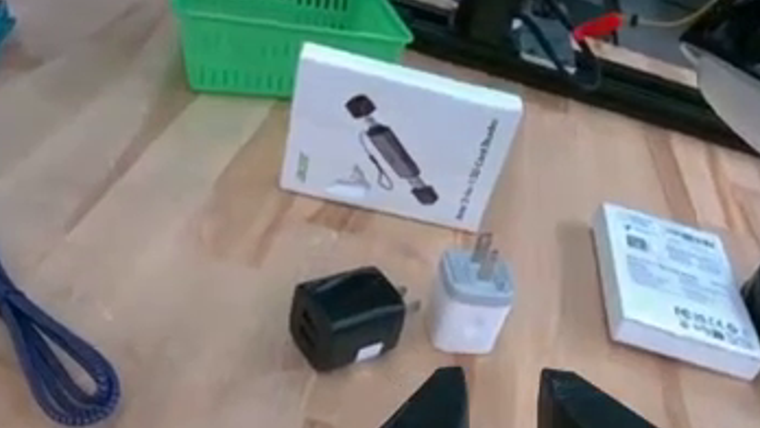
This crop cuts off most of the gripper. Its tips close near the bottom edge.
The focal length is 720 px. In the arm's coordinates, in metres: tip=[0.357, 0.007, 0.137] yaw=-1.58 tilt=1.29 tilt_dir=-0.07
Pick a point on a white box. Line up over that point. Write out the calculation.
White box: at (400, 134)
Where the gripper would land: below the picture
Error right in the picture ≈ -0.016 m
Error up in the picture ≈ 0.271 m
Picture right, in the arm's axes = (cos(yaw), sin(yaw)) = (cos(-1.58), sin(-1.58)) = (-0.009, -1.000)
Picture up, in the arm's axes = (-sin(yaw), cos(yaw)) = (1.000, -0.009)
Move = error right · picture right + error up · picture up = -0.016 · (-0.009, -1.000) + 0.271 · (1.000, -0.009) = (0.271, 0.014) m
Target = tip + move = (0.357, 0.007) + (0.271, 0.014) = (0.628, 0.021) m
Distance to move = √(0.271² + 0.014²) = 0.271 m
Already lined up (within 0.02 m)? 0.271 ≥ 0.02, so no
